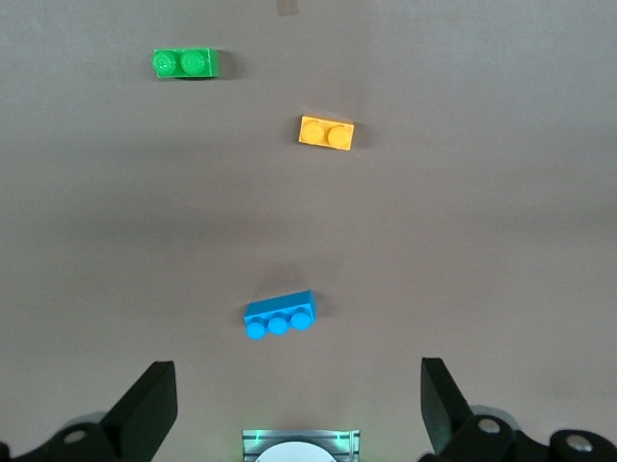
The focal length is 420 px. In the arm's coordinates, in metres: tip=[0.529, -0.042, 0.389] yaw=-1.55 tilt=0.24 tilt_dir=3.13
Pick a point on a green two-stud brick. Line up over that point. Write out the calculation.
Green two-stud brick: at (179, 62)
Spot straight below the gripper: (320, 159)
Gap right in the image ≈ -0.152 m
Gap up in the image ≈ 0.123 m
Image right, in the arm's axes = (cos(yaw), sin(yaw)) = (cos(-1.55), sin(-1.55)) = (0.021, -1.000)
Image up, in the arm's axes = (-sin(yaw), cos(yaw)) = (1.000, 0.021)
Move = gap right × image right + gap up × image up = -0.152 × (0.021, -1.000) + 0.123 × (1.000, 0.021) = (0.120, 0.155) m
New position = tip + move = (0.529, -0.042) + (0.120, 0.155) = (0.649, 0.113) m
Length of the move = √(0.120² + 0.155²) = 0.196 m
Lined up to begin with (within 0.02 m)? 0.196 ≥ 0.02, so no
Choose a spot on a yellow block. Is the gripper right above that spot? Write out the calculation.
Yellow block: at (317, 131)
Spot straight below the gripper: (320, 159)
Gap right in the image ≈ -0.002 m
Gap up in the image ≈ 0.042 m
Image right, in the arm's axes = (cos(yaw), sin(yaw)) = (cos(-1.55), sin(-1.55)) = (0.021, -1.000)
Image up, in the arm's axes = (-sin(yaw), cos(yaw)) = (1.000, 0.021)
Move = gap right × image right + gap up × image up = -0.002 × (0.021, -1.000) + 0.042 × (1.000, 0.021) = (0.042, 0.003) m
New position = tip + move = (0.529, -0.042) + (0.042, 0.003) = (0.571, -0.039) m
Length of the move = √(0.042² + 0.003²) = 0.042 m
Lined up (within 0.02 m)? 0.042 ≥ 0.02, so no
